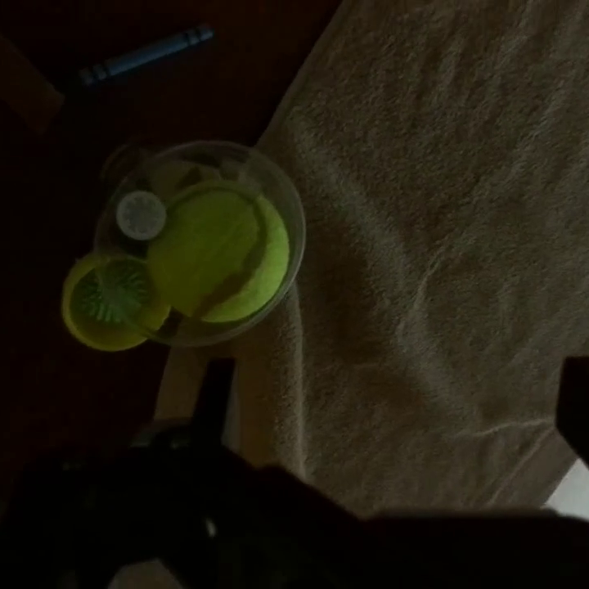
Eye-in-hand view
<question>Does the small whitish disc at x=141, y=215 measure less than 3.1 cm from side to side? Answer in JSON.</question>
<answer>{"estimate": true}</answer>
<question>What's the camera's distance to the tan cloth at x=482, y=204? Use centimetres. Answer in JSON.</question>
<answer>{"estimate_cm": 46.1}</answer>
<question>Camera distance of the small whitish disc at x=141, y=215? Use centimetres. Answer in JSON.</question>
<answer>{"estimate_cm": 23.4}</answer>
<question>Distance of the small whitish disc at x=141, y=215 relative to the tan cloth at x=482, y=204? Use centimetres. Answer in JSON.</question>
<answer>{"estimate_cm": 30.9}</answer>
